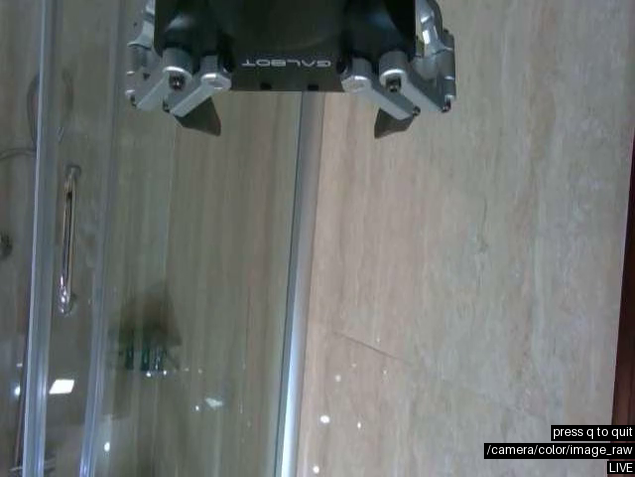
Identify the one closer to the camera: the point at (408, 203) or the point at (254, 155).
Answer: The point at (408, 203).
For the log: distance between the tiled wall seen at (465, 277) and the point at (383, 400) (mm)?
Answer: 210 mm.
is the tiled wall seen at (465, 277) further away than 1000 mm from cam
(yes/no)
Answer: No.
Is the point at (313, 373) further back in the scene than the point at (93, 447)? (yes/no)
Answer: Yes.
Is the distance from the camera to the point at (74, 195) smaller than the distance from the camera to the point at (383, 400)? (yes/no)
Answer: Yes.
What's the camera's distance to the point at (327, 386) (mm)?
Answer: 636 mm.
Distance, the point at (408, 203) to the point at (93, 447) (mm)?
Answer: 543 mm.
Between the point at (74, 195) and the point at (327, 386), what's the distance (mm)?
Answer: 480 mm.
